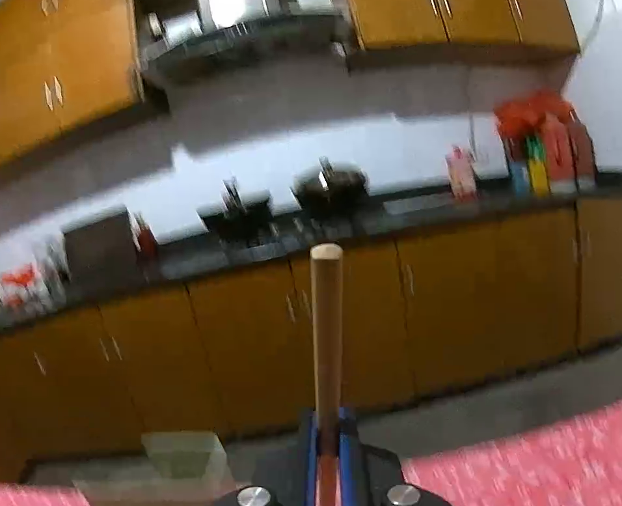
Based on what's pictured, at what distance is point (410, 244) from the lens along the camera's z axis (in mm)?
1377

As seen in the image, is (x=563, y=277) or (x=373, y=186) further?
(x=373, y=186)

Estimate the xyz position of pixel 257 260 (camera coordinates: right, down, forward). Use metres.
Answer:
(-0.181, 0.025, 1.362)

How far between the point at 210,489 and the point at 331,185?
1.368 m

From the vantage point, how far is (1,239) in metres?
1.862

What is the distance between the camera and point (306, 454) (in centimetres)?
8.6

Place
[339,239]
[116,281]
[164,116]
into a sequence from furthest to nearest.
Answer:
[164,116] > [116,281] > [339,239]

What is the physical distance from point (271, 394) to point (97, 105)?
4.586ft

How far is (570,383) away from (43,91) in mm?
2646

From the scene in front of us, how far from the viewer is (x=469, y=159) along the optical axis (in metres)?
1.803

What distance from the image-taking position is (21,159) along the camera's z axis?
1544mm

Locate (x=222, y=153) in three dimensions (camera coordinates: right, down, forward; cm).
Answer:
(-42.4, -48.8, 185.9)

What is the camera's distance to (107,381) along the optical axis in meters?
1.413

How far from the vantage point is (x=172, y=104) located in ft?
5.956

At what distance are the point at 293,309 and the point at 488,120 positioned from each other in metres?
1.411

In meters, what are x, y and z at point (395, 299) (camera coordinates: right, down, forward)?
(0.302, 0.162, 1.408)

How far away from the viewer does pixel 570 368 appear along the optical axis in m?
1.472

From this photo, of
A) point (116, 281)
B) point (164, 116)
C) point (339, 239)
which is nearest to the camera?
point (339, 239)

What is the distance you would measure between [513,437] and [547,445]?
97.4 cm

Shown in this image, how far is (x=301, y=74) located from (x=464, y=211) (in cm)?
102.6

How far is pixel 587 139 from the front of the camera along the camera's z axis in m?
1.533

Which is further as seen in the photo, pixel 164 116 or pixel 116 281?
pixel 164 116
